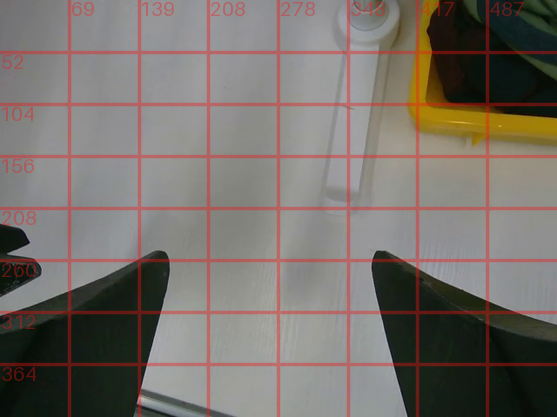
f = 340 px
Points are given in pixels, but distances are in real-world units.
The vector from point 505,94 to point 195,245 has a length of 296mm.
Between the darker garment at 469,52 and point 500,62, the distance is 24mm.
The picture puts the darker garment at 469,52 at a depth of 256mm.
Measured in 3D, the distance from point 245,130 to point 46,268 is 259mm.
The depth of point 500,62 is 254mm.
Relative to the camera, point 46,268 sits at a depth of 363mm.
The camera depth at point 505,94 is 262mm.
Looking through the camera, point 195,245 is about 335mm away.
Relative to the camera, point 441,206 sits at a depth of 298mm.
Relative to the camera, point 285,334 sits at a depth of 308mm.
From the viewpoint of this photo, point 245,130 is 341mm away.
